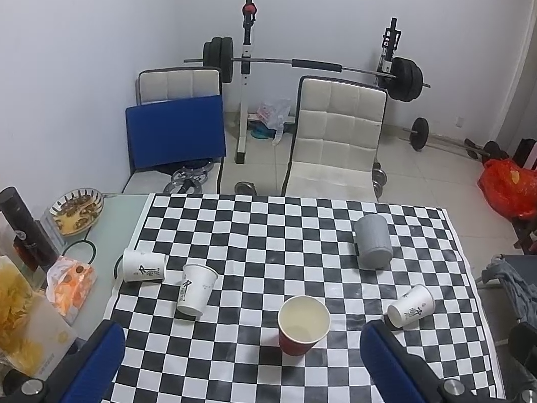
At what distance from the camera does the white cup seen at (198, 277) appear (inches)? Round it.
I'd say 24 in.
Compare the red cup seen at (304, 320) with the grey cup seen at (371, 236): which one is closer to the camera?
That's the red cup.
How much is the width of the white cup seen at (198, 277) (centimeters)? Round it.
Maybe 6 cm.
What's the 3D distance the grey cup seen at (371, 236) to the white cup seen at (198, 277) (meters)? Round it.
Around 0.40 m.
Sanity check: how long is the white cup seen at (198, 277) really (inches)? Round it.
I'd put the white cup seen at (198, 277) at 4 in.
